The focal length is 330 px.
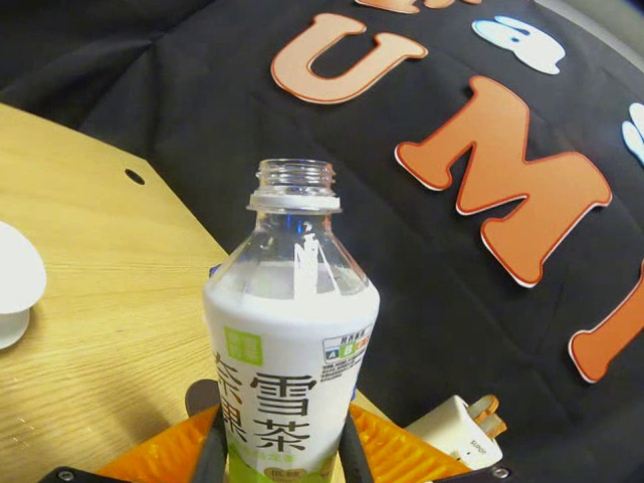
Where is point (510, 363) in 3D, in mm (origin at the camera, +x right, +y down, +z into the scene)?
(347, 231, 466)

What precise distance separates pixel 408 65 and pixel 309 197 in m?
0.64

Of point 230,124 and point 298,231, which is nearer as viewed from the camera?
point 298,231

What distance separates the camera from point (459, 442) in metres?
0.31

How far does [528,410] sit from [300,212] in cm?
64.3

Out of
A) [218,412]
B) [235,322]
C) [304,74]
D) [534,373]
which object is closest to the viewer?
[235,322]

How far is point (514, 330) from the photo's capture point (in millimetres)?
471

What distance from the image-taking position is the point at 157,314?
0.33m

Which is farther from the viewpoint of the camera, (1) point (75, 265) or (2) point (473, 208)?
(2) point (473, 208)

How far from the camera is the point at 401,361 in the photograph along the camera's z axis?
0.53m

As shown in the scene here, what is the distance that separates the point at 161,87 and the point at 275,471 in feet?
3.06

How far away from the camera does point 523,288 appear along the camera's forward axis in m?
0.47

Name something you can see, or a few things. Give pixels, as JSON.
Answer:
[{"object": "water bottle", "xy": [287, 350]}, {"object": "tabletop", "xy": [86, 371]}]

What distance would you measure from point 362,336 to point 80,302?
0.29m

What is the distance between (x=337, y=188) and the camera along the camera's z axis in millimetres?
577

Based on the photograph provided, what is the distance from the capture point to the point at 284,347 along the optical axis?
8.1 cm

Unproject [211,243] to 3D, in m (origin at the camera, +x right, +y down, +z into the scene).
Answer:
(-0.218, 0.002, 0.613)

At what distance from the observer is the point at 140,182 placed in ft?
1.98
